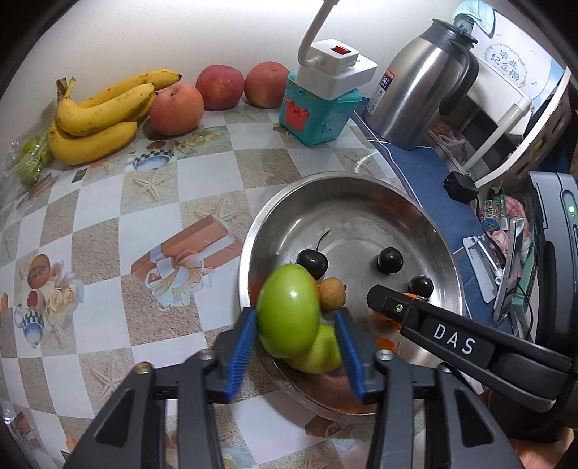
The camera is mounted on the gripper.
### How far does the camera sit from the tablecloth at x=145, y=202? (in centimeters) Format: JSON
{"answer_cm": 18.0}

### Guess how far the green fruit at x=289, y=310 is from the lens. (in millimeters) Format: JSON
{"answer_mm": 110}

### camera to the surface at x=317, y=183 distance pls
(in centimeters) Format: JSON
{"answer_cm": 20.0}

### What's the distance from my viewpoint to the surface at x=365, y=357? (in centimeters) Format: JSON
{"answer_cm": 7.6}

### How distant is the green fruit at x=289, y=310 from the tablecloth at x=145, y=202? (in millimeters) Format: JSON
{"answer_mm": 179}

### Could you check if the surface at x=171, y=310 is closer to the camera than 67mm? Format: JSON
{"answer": false}

